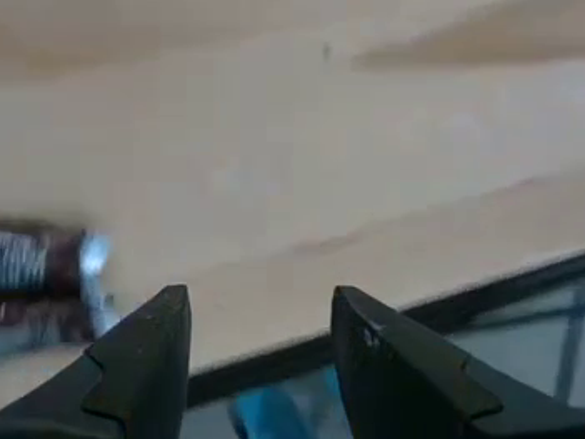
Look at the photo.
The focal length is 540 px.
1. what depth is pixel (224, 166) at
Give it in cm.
~20.5 centimeters
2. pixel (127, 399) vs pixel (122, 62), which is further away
pixel (122, 62)
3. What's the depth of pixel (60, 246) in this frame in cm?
~18.3 centimeters
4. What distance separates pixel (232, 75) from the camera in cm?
~19.0 centimeters
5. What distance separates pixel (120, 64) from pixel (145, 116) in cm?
~2.0 centimeters
